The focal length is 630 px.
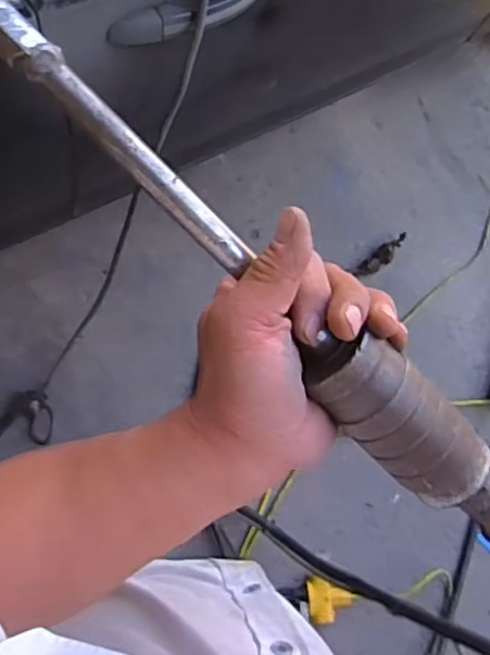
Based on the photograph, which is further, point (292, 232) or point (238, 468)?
point (238, 468)

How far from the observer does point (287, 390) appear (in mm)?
293

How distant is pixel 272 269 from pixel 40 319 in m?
1.26

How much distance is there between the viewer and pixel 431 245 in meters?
1.59

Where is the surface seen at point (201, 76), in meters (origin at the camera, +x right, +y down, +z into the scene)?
(-0.067, -0.377, 0.892)

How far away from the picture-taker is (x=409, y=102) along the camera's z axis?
1.67 m

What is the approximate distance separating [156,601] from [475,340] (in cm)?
128.5

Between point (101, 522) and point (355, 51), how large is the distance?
1572mm

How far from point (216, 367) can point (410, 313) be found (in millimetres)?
1305

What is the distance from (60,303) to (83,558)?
119.2cm

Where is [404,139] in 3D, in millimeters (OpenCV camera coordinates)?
(401, -492, 1613)

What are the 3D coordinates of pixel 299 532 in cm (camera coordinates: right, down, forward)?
(10.4, 42.1, 144.1)

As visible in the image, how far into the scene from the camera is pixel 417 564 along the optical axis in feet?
4.63

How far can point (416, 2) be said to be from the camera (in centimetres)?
159.4

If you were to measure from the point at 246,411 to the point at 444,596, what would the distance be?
125.4 cm

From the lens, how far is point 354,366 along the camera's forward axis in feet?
0.98

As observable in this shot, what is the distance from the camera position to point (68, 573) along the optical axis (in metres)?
0.33

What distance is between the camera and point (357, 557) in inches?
56.38

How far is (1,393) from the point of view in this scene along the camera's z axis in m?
1.36

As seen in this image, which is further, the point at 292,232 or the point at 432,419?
the point at 432,419
